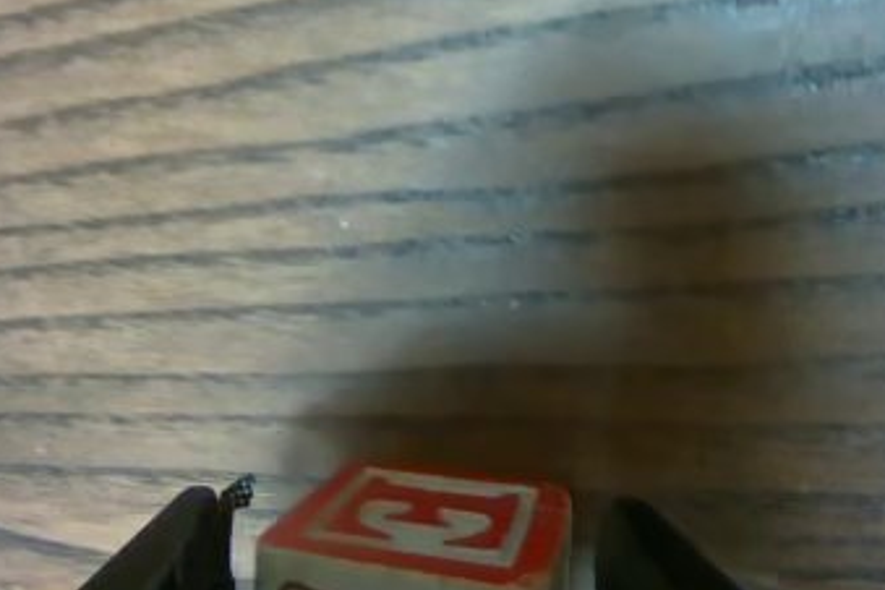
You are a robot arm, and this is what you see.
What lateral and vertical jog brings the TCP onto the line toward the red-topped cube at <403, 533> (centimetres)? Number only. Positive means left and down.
[+0.3, -0.6]
